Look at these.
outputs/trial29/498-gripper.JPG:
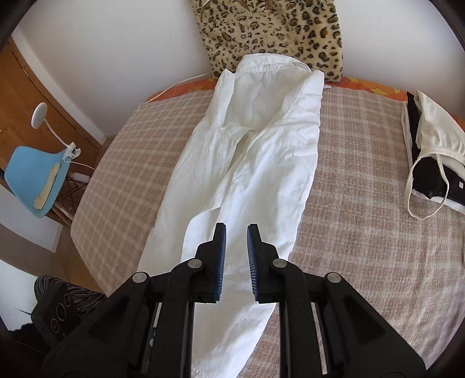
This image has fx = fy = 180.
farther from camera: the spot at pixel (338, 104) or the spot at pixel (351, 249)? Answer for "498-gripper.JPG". the spot at pixel (338, 104)
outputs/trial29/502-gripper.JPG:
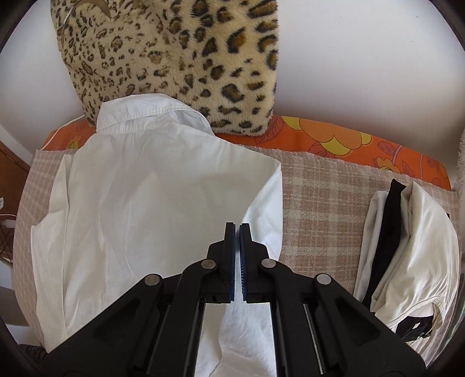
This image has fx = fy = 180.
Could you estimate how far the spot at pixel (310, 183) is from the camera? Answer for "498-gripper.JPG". 222 mm
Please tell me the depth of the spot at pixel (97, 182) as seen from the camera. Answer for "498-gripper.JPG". 467 mm
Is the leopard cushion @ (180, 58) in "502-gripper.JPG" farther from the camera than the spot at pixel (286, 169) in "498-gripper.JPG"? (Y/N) N
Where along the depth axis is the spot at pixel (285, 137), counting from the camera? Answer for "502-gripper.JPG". 233 mm
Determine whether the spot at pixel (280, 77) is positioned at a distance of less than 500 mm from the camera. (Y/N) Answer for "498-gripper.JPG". Y
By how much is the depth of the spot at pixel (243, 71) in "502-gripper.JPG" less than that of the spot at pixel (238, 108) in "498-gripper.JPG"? 182 mm
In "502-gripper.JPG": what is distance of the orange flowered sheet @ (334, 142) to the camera 227 mm
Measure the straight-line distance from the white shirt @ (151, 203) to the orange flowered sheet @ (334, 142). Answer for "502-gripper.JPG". 255 mm
